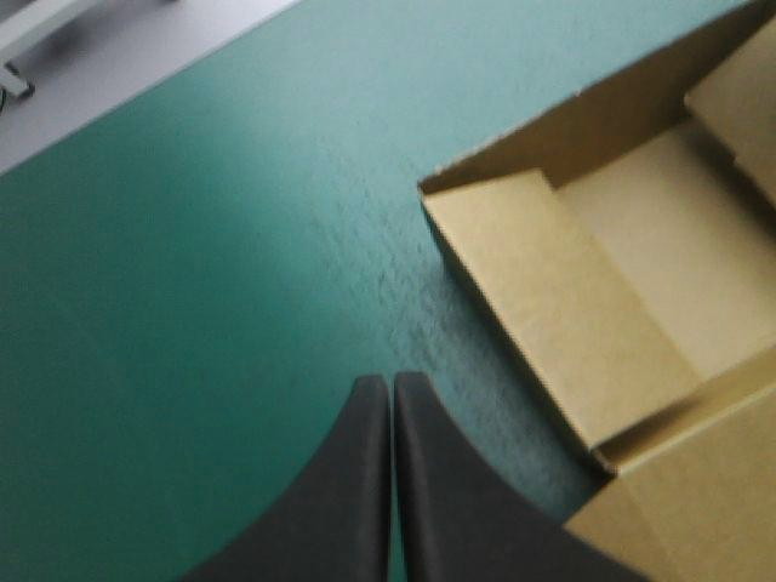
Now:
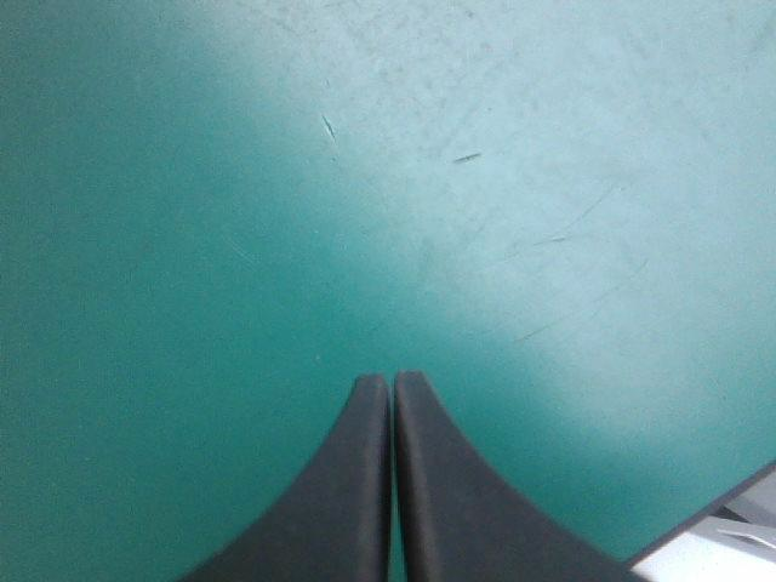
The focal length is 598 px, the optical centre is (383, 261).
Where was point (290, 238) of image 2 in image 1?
out of view
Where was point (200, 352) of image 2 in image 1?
out of view
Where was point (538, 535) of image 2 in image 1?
on the gripper
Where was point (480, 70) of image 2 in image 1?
out of view
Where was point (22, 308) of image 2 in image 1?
out of view
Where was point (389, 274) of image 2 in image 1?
out of view
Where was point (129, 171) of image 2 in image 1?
out of view
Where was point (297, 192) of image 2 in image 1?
out of view
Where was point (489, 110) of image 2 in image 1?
out of view
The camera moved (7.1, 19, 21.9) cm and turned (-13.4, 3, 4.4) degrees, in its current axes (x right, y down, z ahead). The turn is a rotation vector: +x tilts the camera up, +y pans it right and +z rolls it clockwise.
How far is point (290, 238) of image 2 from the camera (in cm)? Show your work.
Same point in image 1: out of view, so can't triangulate
Depth by eye ≈ 21.2 cm
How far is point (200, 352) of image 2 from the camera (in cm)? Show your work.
Same point in image 1: out of view, so can't triangulate
Depth by eye ≈ 21.3 cm
